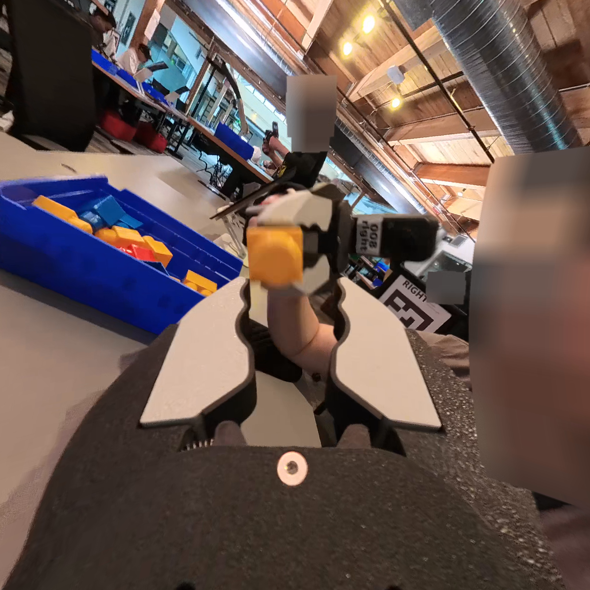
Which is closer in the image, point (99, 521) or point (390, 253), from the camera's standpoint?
point (99, 521)

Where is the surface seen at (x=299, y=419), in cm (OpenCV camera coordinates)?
(0.7, 21.1, 41.8)

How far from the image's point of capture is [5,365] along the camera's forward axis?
0.743 ft

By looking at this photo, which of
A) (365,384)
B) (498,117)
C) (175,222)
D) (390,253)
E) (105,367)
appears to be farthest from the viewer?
(498,117)

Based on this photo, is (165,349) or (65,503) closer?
(65,503)

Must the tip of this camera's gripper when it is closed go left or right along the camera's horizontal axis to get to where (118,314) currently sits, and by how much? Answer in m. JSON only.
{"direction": "left", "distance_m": 0.242}

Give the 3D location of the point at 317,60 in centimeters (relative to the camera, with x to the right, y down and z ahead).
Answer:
(42.3, -439.9, 464.1)

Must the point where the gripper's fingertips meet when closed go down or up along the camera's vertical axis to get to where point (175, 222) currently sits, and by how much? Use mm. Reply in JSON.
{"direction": "up", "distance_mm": 133}

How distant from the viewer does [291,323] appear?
17.03 inches

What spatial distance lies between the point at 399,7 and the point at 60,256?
2983mm

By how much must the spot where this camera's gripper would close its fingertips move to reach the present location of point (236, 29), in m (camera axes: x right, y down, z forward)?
(-1.070, -4.853, 4.385)

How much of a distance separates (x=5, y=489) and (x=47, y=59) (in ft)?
4.471

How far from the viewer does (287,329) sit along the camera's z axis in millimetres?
442

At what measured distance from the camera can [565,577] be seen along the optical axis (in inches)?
8.55

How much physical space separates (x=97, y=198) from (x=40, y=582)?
0.539m

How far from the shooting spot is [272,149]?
7.380ft

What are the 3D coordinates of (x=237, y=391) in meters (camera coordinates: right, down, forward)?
(-0.016, 0.027, 0.069)

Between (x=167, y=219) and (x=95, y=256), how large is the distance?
0.678 ft

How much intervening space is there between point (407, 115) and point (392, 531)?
611.2cm

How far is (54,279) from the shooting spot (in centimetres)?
30.5

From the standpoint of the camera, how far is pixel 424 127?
4.417m

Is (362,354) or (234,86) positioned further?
(234,86)

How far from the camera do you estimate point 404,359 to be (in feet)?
0.261

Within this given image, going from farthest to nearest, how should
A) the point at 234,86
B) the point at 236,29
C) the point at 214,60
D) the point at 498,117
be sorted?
the point at 236,29
the point at 214,60
the point at 498,117
the point at 234,86

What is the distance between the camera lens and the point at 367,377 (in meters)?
0.073

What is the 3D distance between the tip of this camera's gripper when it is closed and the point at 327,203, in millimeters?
98

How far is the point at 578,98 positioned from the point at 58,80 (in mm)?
4064
